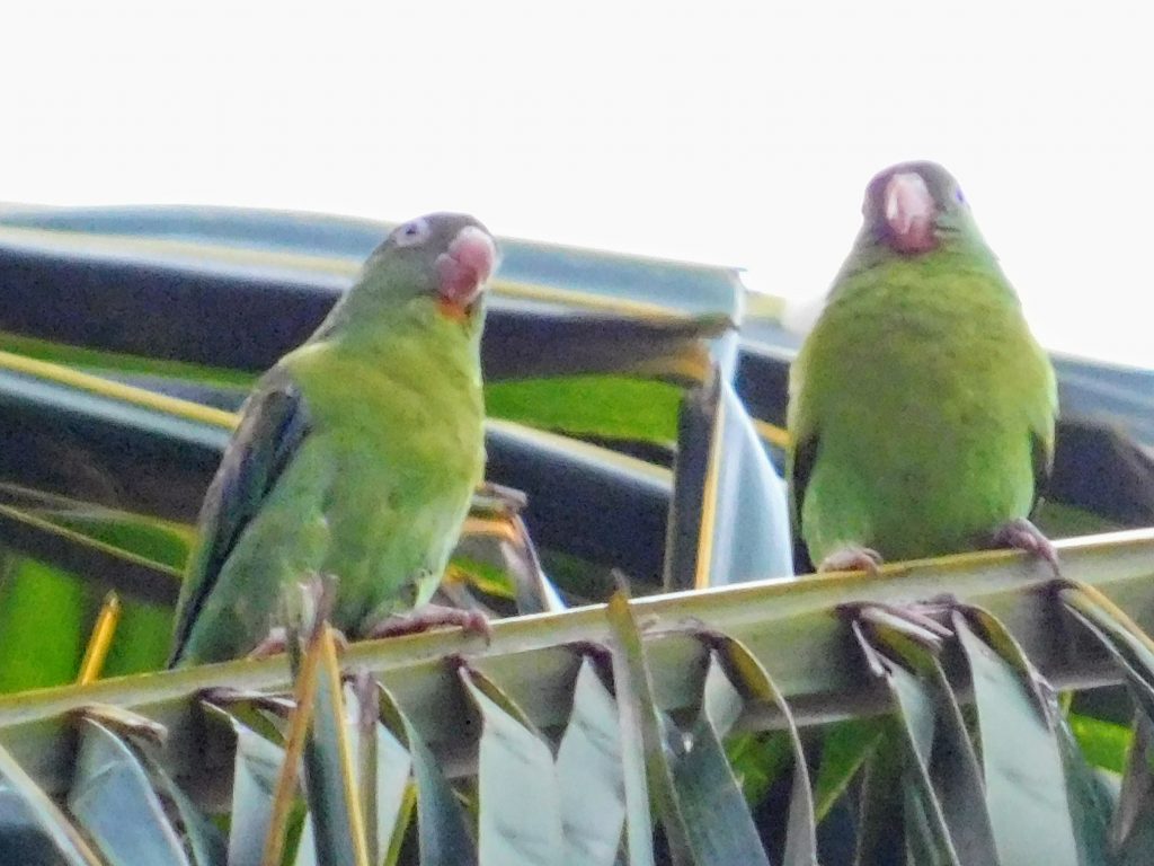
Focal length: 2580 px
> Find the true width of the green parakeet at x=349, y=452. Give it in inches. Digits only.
2.7
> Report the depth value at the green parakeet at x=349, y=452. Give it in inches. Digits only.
28.5
